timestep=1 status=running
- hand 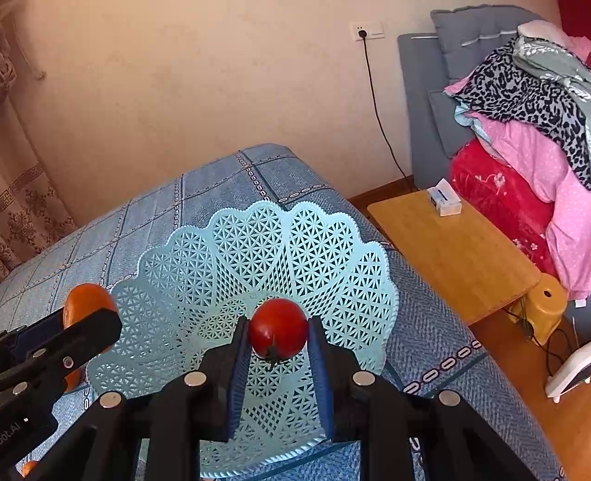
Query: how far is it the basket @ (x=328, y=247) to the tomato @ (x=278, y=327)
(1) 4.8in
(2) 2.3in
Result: 1
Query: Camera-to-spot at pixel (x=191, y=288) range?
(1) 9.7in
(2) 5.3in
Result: 1
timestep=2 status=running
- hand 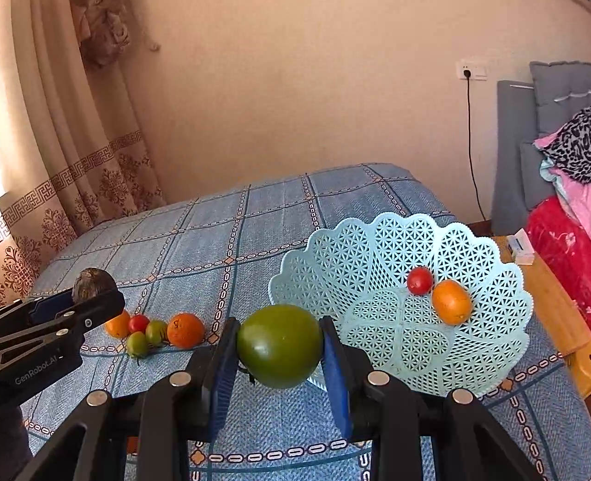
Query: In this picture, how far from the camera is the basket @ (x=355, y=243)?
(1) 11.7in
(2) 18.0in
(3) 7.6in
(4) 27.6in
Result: 1
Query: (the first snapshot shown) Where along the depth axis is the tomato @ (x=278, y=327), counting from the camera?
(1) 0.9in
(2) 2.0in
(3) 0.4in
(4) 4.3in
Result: 4
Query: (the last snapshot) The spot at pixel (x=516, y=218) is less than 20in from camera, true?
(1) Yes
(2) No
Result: 2
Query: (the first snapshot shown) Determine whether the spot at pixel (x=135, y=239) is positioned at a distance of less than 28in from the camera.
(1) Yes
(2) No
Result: 1
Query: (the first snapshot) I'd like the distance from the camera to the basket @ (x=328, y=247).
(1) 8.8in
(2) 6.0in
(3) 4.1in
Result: 1
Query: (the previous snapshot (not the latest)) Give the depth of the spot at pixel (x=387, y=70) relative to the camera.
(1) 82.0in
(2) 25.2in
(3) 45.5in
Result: 3
